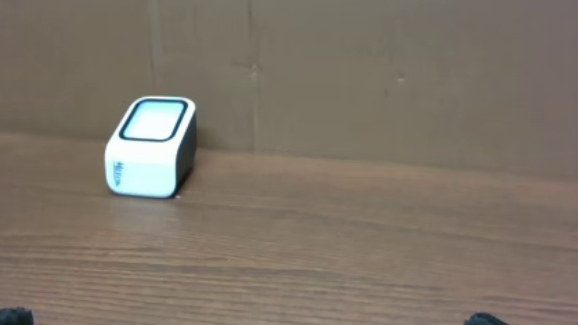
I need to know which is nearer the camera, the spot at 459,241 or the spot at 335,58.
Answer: The spot at 459,241.
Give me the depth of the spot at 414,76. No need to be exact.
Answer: Roughly 23 inches.
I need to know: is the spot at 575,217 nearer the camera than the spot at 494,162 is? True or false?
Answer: True.
